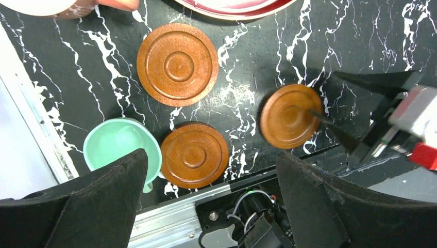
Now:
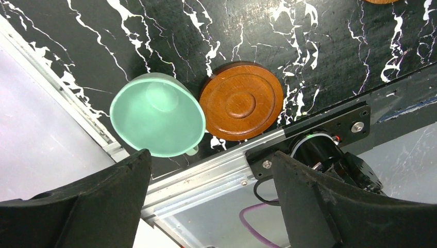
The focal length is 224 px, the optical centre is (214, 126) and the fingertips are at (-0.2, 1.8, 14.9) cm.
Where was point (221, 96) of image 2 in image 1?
[179, 146]
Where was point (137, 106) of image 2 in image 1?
[106, 144]
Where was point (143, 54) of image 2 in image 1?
[122, 104]
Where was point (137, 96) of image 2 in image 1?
[109, 135]
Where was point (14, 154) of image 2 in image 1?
out of view
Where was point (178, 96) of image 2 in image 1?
[143, 141]
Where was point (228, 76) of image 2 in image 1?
[185, 131]
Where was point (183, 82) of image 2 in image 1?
[149, 131]
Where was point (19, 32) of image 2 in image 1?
[28, 73]
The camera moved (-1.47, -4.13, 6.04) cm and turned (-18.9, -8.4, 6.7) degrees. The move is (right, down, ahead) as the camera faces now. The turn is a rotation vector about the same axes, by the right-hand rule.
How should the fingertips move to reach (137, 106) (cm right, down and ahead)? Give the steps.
Same point in image 1: (106, 144)
Lens distortion: small
Corrected for the turn = (106, 144) rotated by (18.9, 8.4, -6.7) degrees = (141, 80)
Shift in y = 80 − 106 = -26 px
Pixels from centre = 80 − 126 = -46 px
Depth = (focal length × move down − pixels from centre × move ahead) / shift = (224 × (-4.13) − (-46) × 6.04) / (-26) = (-925.12 − (-277.84)) / (-26) = -647.28 / (-26) = 24.9 cm
Right of the camera = (x − centre x) × depth / focal length = (137 − 214) × 24.9 / 224 = -8.6 cm
Down from the camera = (y − centre y) × depth / focal length = (106 − 126) × 24.9 / 224 = -2.2 cm
From the fingertips = (right, down, depth) − fingertips = (-8.6, -2.2, 24.9) − (-0.2, 1.8, 14.9) = (-8.4, -4.0, 10.0) cm
Between the fingers? no
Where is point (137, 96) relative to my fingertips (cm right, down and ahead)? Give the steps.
Same point in image 1: (109, 135)
Lens distortion: small
Corrected for the turn = (109, 135) rotated by (18.9, 8.4, -6.7) degrees = (142, 71)
Shift in y = 71 − 96 = -25 px
Pixels from centre = 71 − 126 = -55 px
Depth = (focal length × move down − pixels from centre × move ahead) / shift = (224 × (-4.13) − (-55) × 6.04) / (-25) = (-925.12 − (-332.2)) / (-25) = -592.92 / (-25) = 23.7 cm
Right of the camera = (x − centre x) × depth / focal length = (137 − 214) × 23.7 / 224 = -8.1 cm
Down from the camera = (y − centre y) × depth / focal length = (96 − 126) × 23.7 / 224 = -3.2 cm
From the fingertips = (right, down, depth) − fingertips = (-8.1, -3.2, 23.7) − (-0.2, 1.8, 14.9) = (-7.9, -5.0, 8.8) cm
Between the fingers? no
